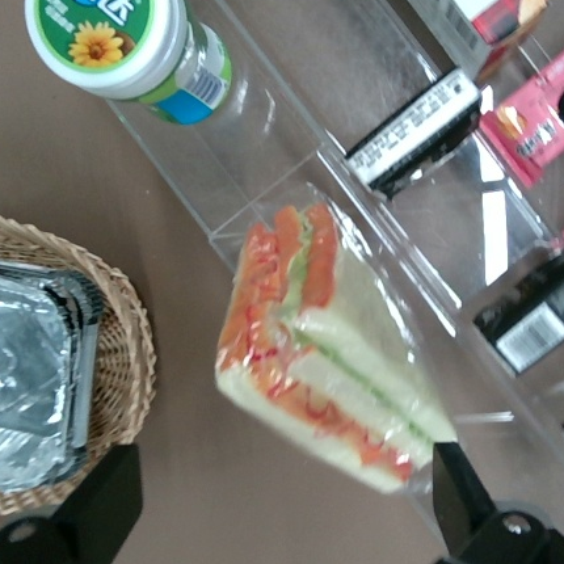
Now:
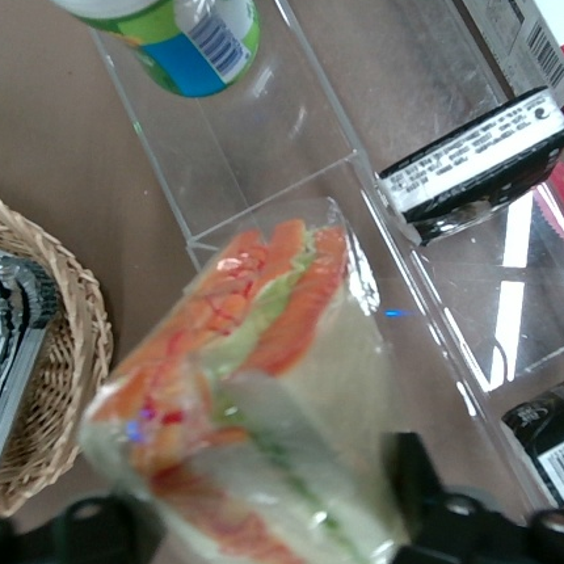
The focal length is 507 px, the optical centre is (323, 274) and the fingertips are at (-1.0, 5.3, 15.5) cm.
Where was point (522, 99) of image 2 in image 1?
[443, 78]
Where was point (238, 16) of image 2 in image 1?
[213, 58]
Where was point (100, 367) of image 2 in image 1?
[146, 346]
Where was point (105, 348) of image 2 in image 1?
[146, 329]
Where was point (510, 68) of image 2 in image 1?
[437, 32]
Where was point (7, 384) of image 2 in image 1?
[80, 373]
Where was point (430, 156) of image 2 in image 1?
[381, 135]
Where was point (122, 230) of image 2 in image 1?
[134, 228]
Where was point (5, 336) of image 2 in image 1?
[70, 335]
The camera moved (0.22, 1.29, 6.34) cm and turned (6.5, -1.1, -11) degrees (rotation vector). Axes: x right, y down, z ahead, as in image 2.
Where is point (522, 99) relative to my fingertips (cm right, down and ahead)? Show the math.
Match in image 1: (443, 78)
Lens distortion: small
With the camera's turn undone = (443, 78) rotated by (-6.5, 1.1, 11) degrees = (478, 167)
Shift in y = 167 - 99 = 68 px
Pixels from centre = 167 - 274 = -107 px
Depth = (focal length * move down - pixels from centre * move ahead) / shift = (507 * 1.29 - (-107) * 6.34) / 68 = (654.03 - (-678.38)) / 68 = 1332.41 / 68 = 19.6 cm
Right of the camera ≈ 7.8 cm
Down from the camera ≈ -6.9 cm
Offset = (right, down, depth) - fingertips = (7.8, -6.9, 19.6) - (-1.0, 5.3, 15.5) = (8.8, -12.2, 4.1) cm
Between the fingers? no
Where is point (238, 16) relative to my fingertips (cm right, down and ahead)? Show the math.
Match in image 1: (213, 58)
Lens distortion: small
With the camera's turn undone = (213, 58) rotated by (-6.5, 1.1, 11) degrees = (263, 108)
Shift in y = 108 - 16 = 92 px
Pixels from centre = 108 - 274 = -166 px
Depth = (focal length * move down - pixels from centre * move ahead) / shift = (507 * 1.29 - (-166) * 6.34) / 92 = (654.03 - (-1052.44)) / 92 = 1706.47 / 92 = 18.5 cm
Right of the camera = (x - centre x) * depth / focal length = (238 - 323) * 18.5 / 507 = -3.1 cm
Down from the camera = (y - centre y) * depth / focal length = (16 - 274) * 18.5 / 507 = -9.4 cm
Offset = (right, down, depth) - fingertips = (-3.1, -9.4, 18.5) - (-1.0, 5.3, 15.5) = (-2.1, -14.7, 3.0) cm
Between the fingers? no
